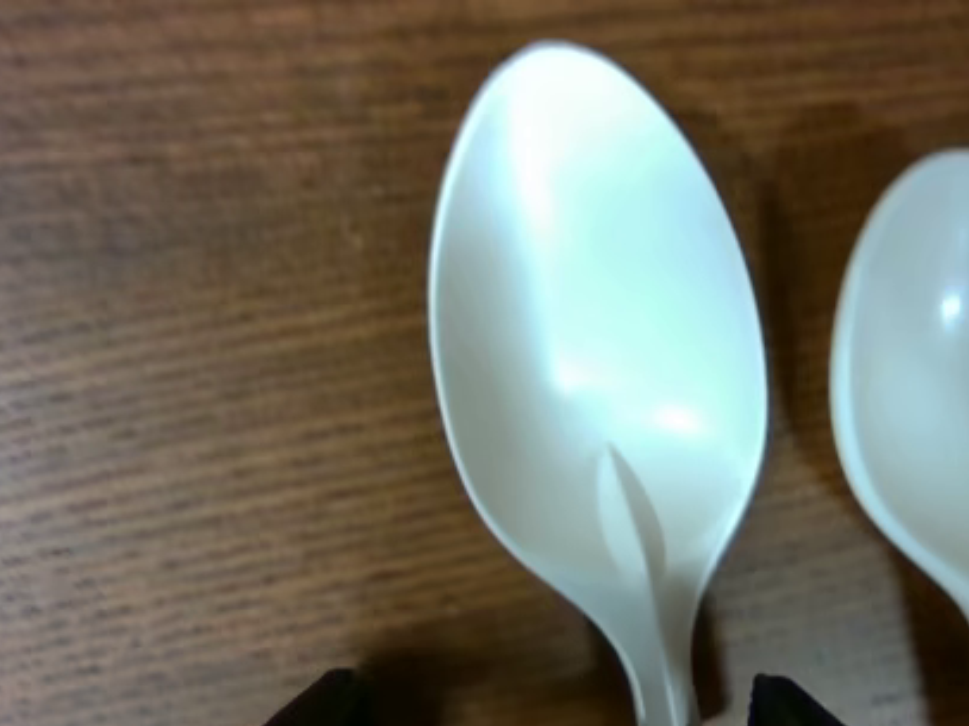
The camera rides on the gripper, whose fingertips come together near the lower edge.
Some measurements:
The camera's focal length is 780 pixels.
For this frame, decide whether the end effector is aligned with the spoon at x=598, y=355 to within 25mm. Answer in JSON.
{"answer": false}
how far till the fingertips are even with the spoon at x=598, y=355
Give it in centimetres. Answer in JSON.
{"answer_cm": 1.3}
